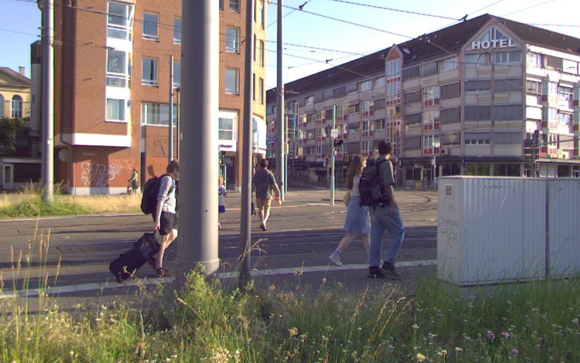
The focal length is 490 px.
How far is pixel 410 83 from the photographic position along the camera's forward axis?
66.7 meters

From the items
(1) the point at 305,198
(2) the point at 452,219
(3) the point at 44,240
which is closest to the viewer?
(2) the point at 452,219

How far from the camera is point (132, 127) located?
34586mm

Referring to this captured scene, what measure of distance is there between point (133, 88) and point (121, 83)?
1.37 m

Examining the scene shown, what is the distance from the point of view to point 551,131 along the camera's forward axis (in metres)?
61.2

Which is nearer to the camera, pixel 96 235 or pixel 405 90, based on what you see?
pixel 96 235

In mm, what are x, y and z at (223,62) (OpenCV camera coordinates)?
(-5406, -9165, 38501)

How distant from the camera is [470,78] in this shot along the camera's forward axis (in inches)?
2321

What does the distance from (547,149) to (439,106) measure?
13.5 meters

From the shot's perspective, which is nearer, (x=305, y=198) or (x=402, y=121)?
(x=305, y=198)

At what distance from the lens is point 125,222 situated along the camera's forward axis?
502 inches

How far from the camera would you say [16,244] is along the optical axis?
874 centimetres

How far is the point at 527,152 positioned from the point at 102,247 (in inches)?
2193

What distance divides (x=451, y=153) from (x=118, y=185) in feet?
138

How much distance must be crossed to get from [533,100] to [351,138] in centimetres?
2718

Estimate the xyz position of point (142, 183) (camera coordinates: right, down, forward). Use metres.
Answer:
(-1.98, 0.03, 6.35)

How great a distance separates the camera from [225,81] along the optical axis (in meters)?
46.7

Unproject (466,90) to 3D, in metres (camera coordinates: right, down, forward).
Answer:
(21.07, -10.58, 59.32)

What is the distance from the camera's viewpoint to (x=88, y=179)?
108 ft

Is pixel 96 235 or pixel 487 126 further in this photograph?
pixel 487 126

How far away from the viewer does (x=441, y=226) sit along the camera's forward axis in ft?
17.3

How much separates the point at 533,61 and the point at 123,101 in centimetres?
4882

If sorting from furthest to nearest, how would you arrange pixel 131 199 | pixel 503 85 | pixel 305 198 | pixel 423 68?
pixel 423 68, pixel 503 85, pixel 305 198, pixel 131 199
